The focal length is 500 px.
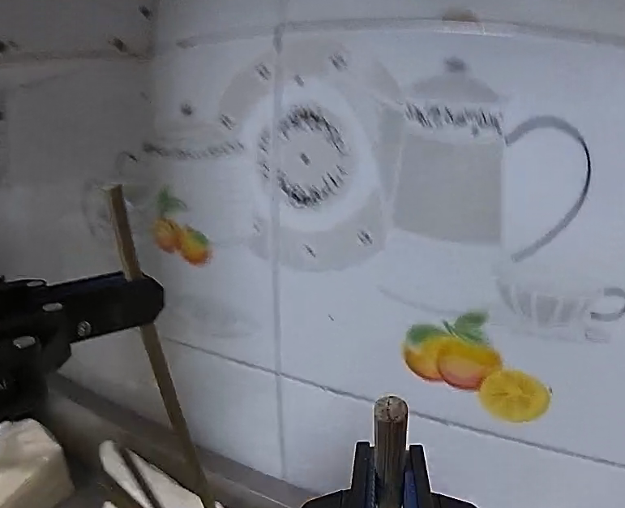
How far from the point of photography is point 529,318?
0.831 feet

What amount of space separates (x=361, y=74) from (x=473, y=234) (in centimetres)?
11.0

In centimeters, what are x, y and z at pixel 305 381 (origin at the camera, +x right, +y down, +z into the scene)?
(-0.6, 8.9, 34.6)

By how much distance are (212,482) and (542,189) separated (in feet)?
1.136

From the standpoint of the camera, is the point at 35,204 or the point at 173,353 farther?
the point at 35,204

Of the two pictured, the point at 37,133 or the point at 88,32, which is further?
the point at 37,133

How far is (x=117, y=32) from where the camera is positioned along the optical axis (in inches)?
12.42

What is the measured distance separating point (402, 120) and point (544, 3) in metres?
0.101

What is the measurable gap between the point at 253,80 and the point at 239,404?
0.807ft

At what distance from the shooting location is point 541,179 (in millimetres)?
234

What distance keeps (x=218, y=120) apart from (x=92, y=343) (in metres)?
0.292

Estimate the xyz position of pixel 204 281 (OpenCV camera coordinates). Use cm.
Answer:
(-8.2, 1.9, 37.2)

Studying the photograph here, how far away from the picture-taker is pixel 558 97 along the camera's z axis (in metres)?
0.220

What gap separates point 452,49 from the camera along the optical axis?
0.242 m

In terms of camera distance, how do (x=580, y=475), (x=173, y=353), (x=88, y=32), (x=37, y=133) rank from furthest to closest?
(x=37, y=133) > (x=173, y=353) > (x=88, y=32) > (x=580, y=475)

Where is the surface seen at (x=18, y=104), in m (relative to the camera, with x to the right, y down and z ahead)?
(-0.324, -0.174, 0.462)

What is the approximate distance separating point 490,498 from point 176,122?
34.5 centimetres

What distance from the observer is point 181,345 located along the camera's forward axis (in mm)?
406

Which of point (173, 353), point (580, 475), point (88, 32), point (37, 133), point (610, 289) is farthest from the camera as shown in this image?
point (37, 133)

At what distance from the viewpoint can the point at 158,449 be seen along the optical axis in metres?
0.426

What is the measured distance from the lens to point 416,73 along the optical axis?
0.838 ft

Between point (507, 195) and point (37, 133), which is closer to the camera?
point (507, 195)

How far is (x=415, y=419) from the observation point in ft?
1.007
